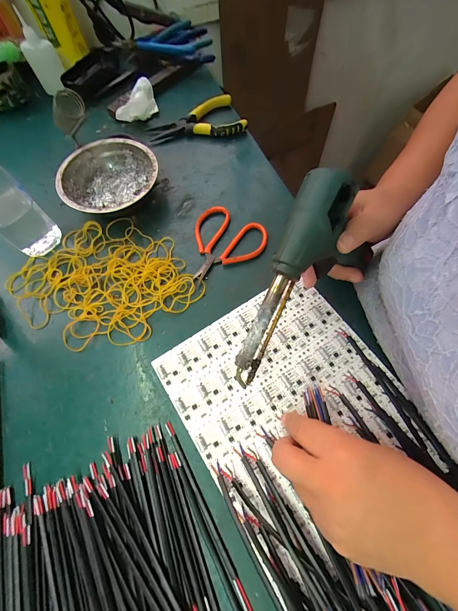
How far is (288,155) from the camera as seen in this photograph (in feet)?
2.48

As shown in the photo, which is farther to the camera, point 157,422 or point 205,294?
point 205,294

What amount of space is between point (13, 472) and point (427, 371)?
0.36m

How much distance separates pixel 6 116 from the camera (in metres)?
0.43

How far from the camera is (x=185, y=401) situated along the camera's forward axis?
0.26m

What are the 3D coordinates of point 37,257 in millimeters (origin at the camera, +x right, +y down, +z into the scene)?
(-241, -61, 327)

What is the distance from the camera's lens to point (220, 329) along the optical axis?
0.959 ft

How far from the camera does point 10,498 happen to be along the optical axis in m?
0.23

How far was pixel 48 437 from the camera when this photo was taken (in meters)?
0.25

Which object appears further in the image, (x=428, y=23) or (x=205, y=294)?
(x=428, y=23)

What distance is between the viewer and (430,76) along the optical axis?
75.0 centimetres

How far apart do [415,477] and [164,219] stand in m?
0.36

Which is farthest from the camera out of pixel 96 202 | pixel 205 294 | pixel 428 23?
pixel 428 23

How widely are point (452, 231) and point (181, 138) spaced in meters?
0.38

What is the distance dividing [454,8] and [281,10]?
524 mm

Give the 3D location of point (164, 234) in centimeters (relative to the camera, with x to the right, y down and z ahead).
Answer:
(-8.6, -9.5, 34.6)

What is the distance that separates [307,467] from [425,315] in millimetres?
136

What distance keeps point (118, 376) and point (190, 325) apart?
0.303ft

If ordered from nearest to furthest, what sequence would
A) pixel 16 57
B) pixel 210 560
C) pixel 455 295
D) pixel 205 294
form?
1. pixel 455 295
2. pixel 210 560
3. pixel 205 294
4. pixel 16 57

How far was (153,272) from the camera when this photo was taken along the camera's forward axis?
12.25 inches

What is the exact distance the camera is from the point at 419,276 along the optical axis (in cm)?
18.9

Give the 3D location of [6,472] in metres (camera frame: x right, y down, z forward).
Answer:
(-0.206, 0.155, 0.240)
